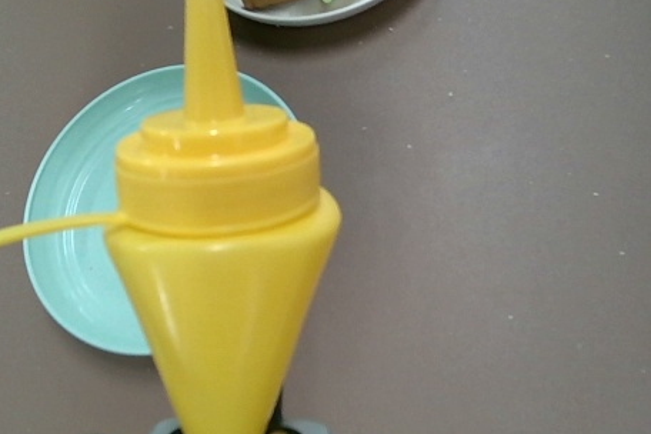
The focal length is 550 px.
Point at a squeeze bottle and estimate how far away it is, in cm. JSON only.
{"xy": [220, 246], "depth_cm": 9.9}
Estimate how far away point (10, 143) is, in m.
0.436
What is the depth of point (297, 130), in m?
0.113
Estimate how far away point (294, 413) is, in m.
0.310
